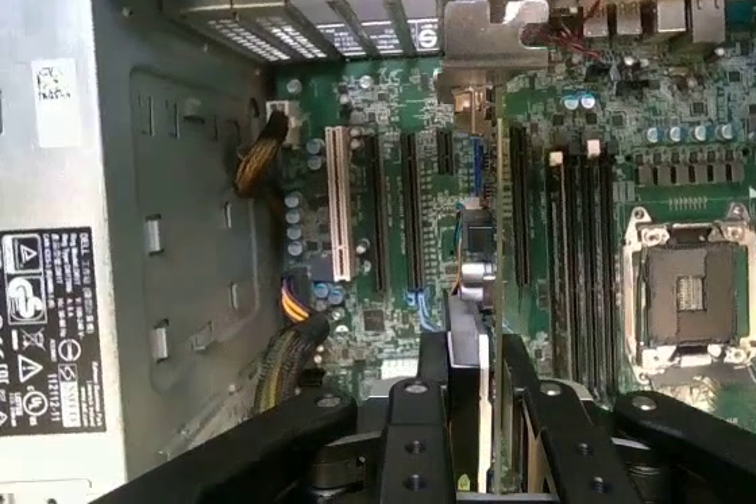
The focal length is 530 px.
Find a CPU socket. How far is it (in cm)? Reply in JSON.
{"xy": [691, 273], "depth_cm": 29.9}
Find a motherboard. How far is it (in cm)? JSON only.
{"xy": [670, 226], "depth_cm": 29.5}
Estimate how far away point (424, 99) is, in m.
0.303
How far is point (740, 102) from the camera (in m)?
0.297
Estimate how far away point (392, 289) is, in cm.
30.7
